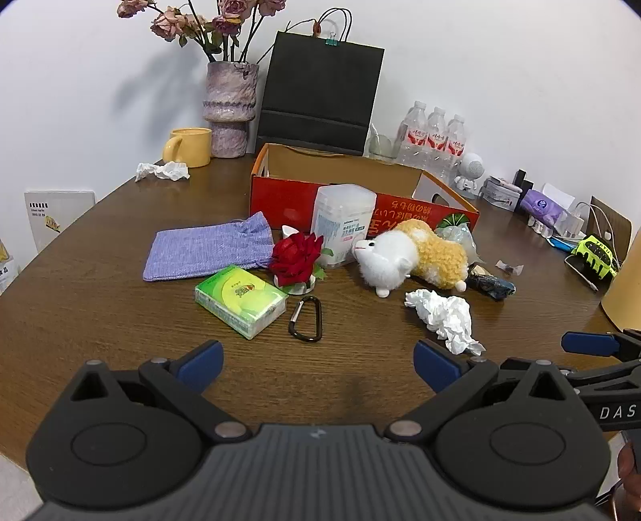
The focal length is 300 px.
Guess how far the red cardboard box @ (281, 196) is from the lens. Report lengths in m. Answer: Depth: 0.364 metres.
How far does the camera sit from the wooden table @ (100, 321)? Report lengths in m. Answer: The camera is 0.208 metres from the wooden table @ (100, 321).
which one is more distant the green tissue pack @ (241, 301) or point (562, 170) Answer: Point (562, 170) is deeper.
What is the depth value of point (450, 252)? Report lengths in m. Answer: Estimated at 0.313 metres.
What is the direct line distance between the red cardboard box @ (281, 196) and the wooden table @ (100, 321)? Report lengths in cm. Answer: Around 25.2 centimetres, point to point.
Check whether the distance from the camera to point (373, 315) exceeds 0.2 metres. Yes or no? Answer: Yes.
